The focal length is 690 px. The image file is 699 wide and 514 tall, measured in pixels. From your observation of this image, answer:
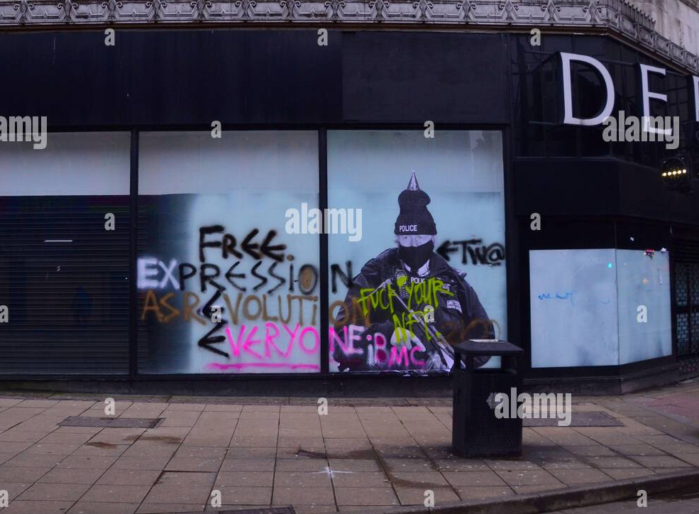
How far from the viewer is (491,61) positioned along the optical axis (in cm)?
1132

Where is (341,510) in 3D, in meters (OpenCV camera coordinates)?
(-0.07, 2.17, 5.87)

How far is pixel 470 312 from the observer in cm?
1120

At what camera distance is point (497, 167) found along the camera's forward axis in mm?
11482

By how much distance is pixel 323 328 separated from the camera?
35.6ft

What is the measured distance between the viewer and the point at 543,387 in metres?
11.2

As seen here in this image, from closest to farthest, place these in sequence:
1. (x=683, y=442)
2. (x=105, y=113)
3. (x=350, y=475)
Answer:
(x=350, y=475), (x=683, y=442), (x=105, y=113)

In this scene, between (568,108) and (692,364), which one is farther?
(692,364)

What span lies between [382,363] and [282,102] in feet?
14.6

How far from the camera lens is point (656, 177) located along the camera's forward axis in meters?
12.7

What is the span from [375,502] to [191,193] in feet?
21.3

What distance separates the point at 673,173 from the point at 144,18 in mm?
8166

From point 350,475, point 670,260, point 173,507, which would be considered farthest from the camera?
point 670,260

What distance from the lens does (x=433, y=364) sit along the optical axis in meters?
11.0

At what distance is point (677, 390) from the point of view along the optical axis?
12.4 metres

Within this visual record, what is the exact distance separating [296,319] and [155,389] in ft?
8.17

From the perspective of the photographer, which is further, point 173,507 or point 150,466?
point 150,466

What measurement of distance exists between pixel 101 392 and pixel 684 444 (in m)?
8.27

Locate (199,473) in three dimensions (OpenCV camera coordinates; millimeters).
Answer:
(-1515, 2181, 6850)

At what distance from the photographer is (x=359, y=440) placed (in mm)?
8367

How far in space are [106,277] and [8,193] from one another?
7.09 ft

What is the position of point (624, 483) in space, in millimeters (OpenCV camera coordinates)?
(2671, 2203, 6775)
